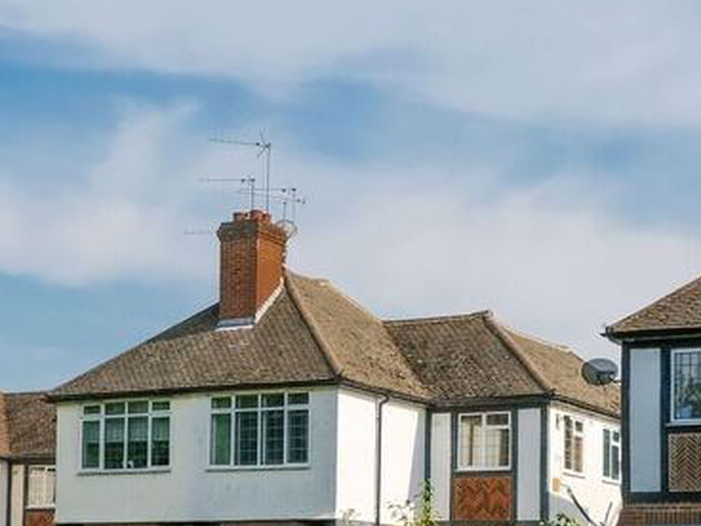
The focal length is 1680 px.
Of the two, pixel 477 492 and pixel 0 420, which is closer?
pixel 477 492

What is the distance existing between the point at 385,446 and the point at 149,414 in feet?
17.7

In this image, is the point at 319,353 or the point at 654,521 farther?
the point at 319,353

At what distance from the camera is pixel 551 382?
3815cm

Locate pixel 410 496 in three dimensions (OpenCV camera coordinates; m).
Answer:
(1.35, 5.26, 37.84)

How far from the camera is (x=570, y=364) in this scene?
43.1m

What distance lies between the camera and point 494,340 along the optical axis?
130 feet

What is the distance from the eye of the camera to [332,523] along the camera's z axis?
34914 millimetres

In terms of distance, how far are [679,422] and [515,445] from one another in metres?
9.14

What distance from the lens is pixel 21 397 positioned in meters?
53.2

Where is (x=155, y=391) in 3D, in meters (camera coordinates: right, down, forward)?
(-4.38, 2.88, 37.37)

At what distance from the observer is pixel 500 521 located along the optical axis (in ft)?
121

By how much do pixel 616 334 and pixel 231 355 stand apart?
11270 mm

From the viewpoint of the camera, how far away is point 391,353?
131 feet

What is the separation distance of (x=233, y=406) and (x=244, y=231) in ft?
14.5

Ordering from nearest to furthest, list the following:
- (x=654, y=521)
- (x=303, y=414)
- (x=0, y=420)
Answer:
(x=654, y=521) → (x=303, y=414) → (x=0, y=420)

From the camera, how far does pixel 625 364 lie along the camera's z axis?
28997mm

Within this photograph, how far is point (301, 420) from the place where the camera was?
117ft

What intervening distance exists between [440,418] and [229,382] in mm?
5360

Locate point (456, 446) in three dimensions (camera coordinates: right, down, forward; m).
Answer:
(2.41, 4.21, 38.46)

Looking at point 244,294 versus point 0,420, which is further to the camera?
point 0,420

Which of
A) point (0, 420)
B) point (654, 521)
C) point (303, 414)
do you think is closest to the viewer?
point (654, 521)

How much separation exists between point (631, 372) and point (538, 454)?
8.32 metres
